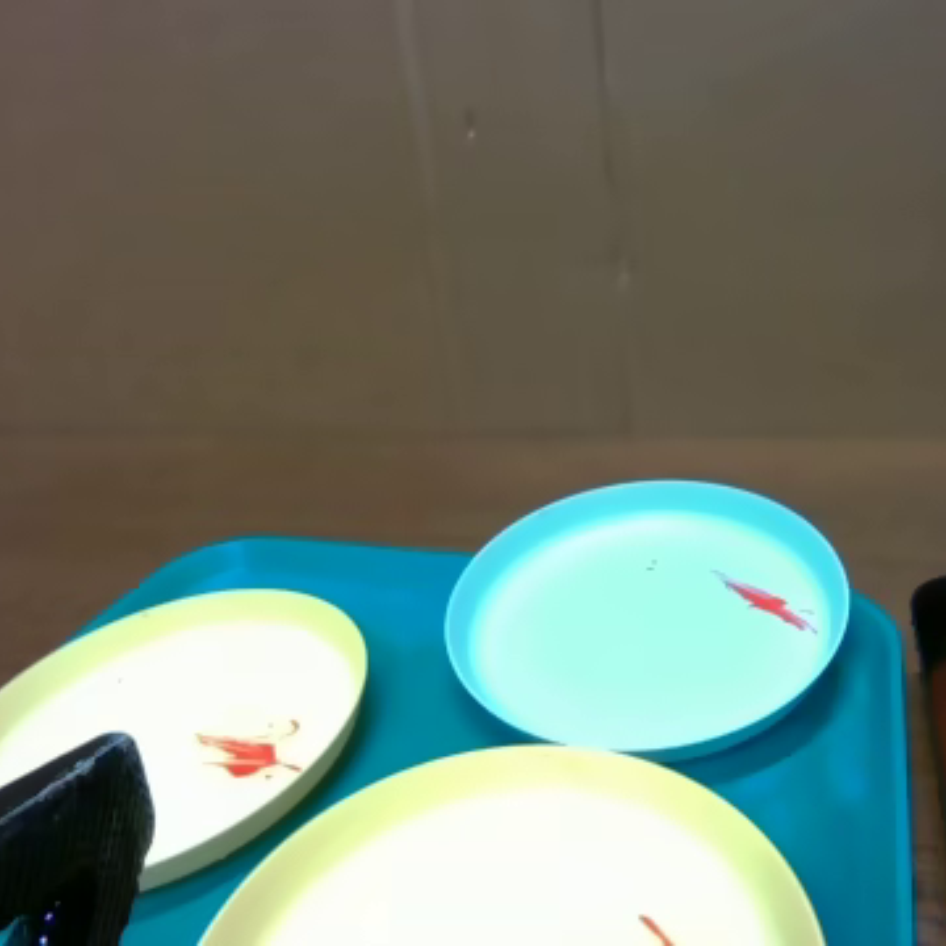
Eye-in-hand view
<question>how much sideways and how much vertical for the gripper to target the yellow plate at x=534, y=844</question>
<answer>0.7 centimeters left / 17.6 centimeters down</answer>
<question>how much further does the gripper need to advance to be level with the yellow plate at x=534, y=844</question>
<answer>about 14.8 centimeters</answer>
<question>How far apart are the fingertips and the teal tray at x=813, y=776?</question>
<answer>about 26.4 centimeters</answer>
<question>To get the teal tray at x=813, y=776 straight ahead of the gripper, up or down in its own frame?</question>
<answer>down</answer>
